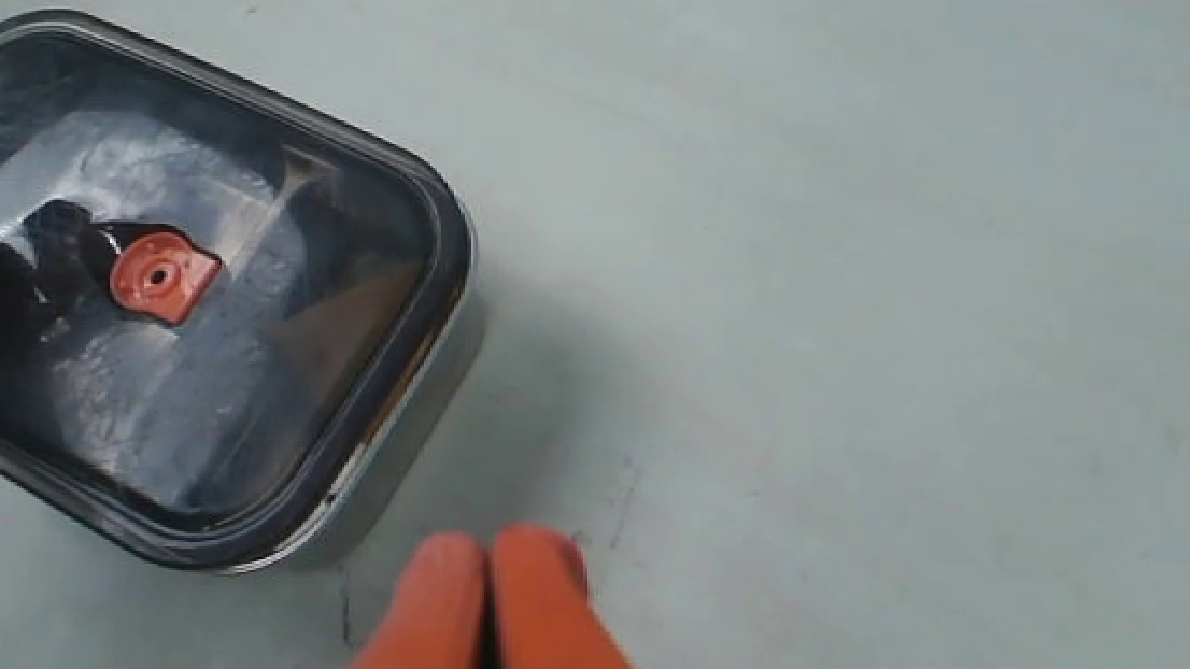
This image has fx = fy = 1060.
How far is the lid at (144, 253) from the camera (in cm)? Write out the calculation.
Real span ≈ 15.0 cm
Edge pixels: (11, 473), (248, 84)
Apparent span = √((248 - 11)² + (473 - 84)²) = 456 px
Distance = focal length × real span / apparent span = 1060 × 15.0 / 456 = 34.9 cm
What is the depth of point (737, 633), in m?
0.339
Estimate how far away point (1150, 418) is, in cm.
33.7
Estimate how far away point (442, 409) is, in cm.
39.3
